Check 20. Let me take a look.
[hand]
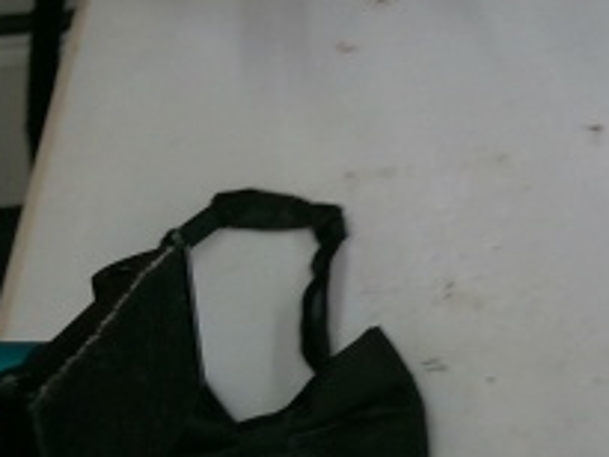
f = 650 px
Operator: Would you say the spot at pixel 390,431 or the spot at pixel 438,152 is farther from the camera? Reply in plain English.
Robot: Of the spot at pixel 390,431 and the spot at pixel 438,152, the more remote from the camera is the spot at pixel 438,152.
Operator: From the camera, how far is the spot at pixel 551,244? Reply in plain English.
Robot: The photo places the spot at pixel 551,244 at a depth of 25.6 cm.
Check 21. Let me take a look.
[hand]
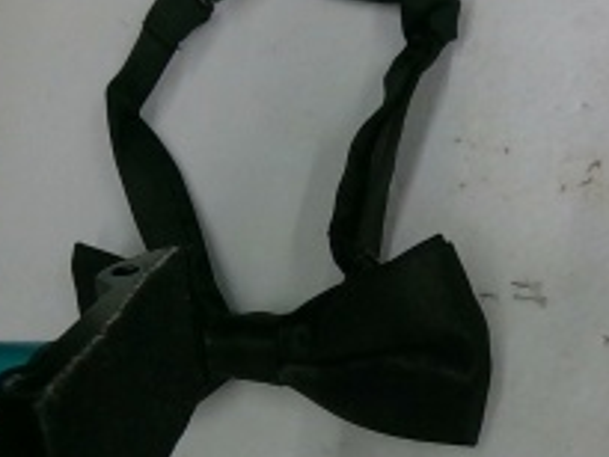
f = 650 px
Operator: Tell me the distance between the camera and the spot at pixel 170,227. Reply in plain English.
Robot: The distance from the camera to the spot at pixel 170,227 is 16.6 cm.
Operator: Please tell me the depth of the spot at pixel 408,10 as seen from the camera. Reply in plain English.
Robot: The camera depth at the spot at pixel 408,10 is 15.9 cm.
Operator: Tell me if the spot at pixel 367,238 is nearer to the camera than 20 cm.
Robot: Yes.
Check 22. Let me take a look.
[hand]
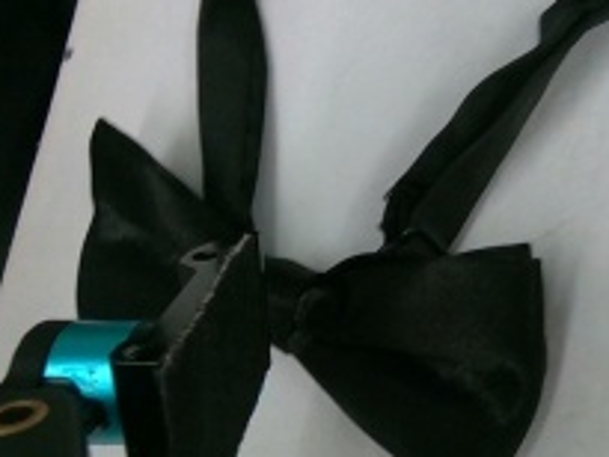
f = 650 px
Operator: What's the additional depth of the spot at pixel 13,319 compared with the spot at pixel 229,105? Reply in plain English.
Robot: The spot at pixel 13,319 sits deeper in the scene than the spot at pixel 229,105, by 2.3 cm.
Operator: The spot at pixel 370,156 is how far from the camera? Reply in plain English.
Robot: From the lens, the spot at pixel 370,156 is about 13.3 cm away.
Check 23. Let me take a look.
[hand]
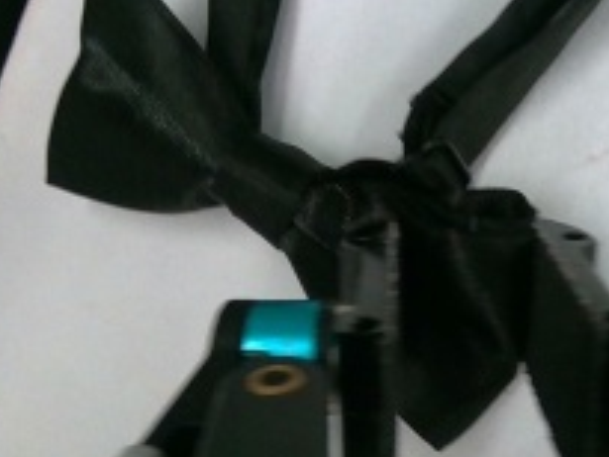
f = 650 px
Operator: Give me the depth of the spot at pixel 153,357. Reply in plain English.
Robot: From the viewpoint of this photo, the spot at pixel 153,357 is 13.8 cm away.
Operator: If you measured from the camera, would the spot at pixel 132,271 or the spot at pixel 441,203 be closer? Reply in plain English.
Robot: Measured from the camera, the closer of the spot at pixel 132,271 and the spot at pixel 441,203 is the spot at pixel 441,203.
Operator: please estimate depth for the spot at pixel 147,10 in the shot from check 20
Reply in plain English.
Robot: Relative to the camera, the spot at pixel 147,10 in the shot from check 20 sits at a depth of 38.8 cm.
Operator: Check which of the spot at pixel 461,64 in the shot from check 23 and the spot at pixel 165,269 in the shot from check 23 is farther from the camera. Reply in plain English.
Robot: Between the spot at pixel 461,64 in the shot from check 23 and the spot at pixel 165,269 in the shot from check 23, the object deeper in the scene is the spot at pixel 165,269 in the shot from check 23.
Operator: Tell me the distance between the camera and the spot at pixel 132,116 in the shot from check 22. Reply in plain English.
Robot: The spot at pixel 132,116 in the shot from check 22 sits 15.9 cm from the camera.
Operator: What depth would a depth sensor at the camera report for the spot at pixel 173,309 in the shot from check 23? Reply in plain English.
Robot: The distance between the lens and the spot at pixel 173,309 in the shot from check 23 is 13.6 cm.
